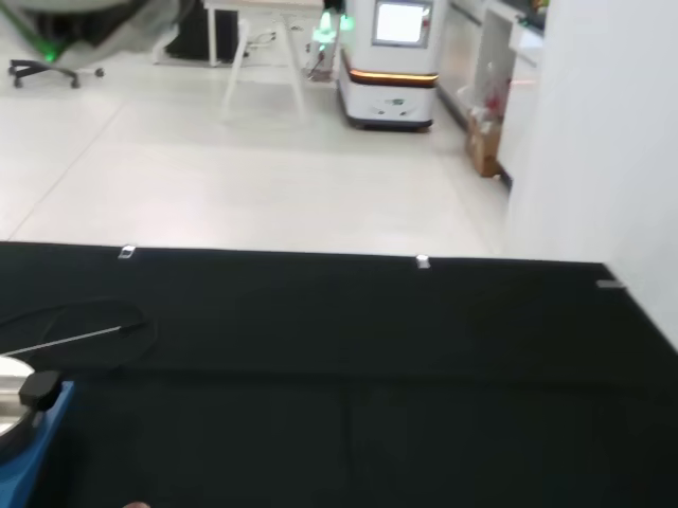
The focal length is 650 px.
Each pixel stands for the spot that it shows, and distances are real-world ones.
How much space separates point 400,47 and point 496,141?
2.806ft

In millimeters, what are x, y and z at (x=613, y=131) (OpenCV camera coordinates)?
(506, -229, 1211)

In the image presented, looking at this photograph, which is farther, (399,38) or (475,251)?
(399,38)

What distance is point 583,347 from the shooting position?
0.94 meters

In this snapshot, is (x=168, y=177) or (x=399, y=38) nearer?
(x=168, y=177)

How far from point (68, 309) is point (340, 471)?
0.48m

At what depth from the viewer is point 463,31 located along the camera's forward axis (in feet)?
14.41

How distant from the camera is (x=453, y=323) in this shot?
97.7cm

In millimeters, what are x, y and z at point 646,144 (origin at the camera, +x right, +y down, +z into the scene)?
(515, -187, 1102)

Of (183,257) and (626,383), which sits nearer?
(626,383)

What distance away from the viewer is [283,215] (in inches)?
113.98

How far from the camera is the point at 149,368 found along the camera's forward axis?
2.720 feet

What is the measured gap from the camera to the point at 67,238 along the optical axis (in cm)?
250.7

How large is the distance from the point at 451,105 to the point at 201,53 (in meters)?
2.08

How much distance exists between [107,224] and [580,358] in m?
2.16

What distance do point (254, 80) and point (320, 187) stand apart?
2089 mm

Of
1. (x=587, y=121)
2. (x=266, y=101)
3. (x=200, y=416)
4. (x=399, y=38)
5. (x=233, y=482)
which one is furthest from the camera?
(x=266, y=101)

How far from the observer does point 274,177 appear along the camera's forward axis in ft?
10.79

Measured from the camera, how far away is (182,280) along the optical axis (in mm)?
1025

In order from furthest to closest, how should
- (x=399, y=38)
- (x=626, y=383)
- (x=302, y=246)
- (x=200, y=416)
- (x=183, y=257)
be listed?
(x=399, y=38)
(x=302, y=246)
(x=183, y=257)
(x=626, y=383)
(x=200, y=416)

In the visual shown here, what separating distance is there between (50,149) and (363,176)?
62.96 inches

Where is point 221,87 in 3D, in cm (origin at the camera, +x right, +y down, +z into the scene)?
(-86.3, -121.7, 470.1)

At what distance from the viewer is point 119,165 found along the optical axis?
3206 mm
